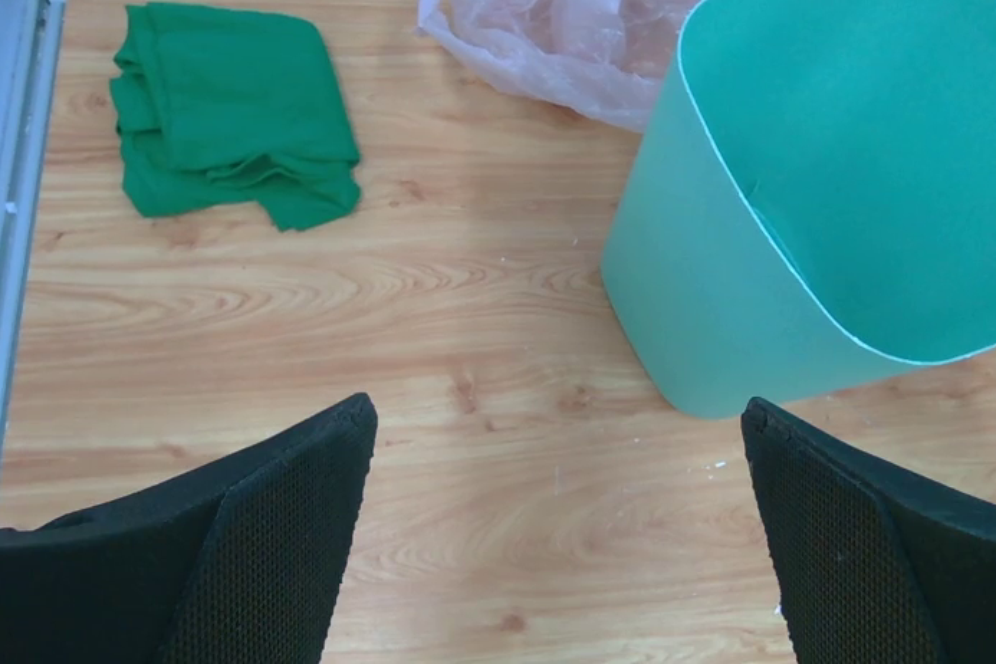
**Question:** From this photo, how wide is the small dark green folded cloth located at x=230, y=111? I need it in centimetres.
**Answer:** Best guess: 18.0 cm.

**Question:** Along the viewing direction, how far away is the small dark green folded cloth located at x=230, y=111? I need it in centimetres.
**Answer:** The camera is 47.9 cm from the small dark green folded cloth located at x=230, y=111.

